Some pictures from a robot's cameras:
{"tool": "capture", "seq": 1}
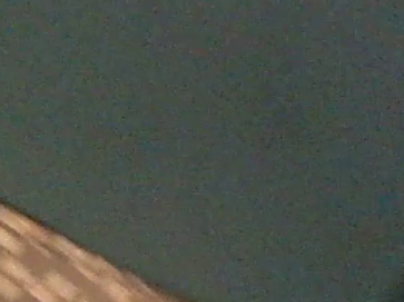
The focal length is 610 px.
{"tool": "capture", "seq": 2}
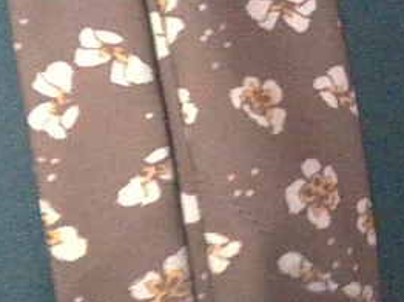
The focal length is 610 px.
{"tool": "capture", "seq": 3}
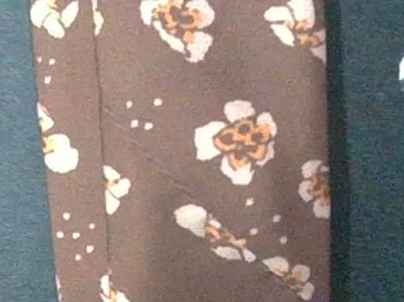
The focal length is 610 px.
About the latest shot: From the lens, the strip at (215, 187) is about 8 cm away.
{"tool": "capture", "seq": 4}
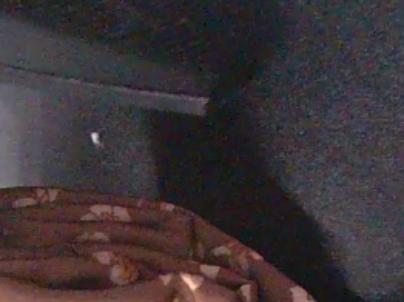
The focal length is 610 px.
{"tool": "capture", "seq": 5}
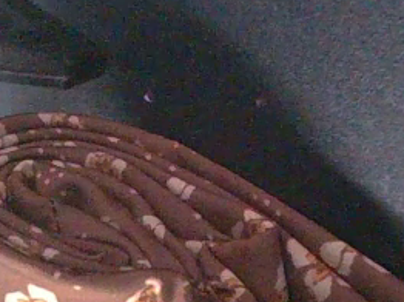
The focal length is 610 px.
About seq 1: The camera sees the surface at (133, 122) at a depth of 23 cm.
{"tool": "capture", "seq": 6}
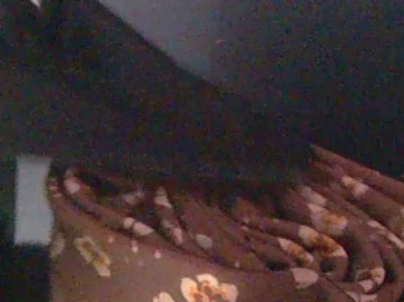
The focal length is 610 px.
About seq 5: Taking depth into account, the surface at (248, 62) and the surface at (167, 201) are 3 cm apart.
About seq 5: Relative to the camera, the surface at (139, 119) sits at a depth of 13 cm.
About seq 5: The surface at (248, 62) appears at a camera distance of 10 cm.
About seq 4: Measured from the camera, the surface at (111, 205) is 10 cm away.
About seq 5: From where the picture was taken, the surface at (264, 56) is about 10 cm away.
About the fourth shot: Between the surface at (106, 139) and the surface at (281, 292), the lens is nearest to the surface at (281, 292).
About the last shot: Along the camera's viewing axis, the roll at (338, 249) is 10 cm out.
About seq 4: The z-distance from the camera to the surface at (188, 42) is 9 cm.
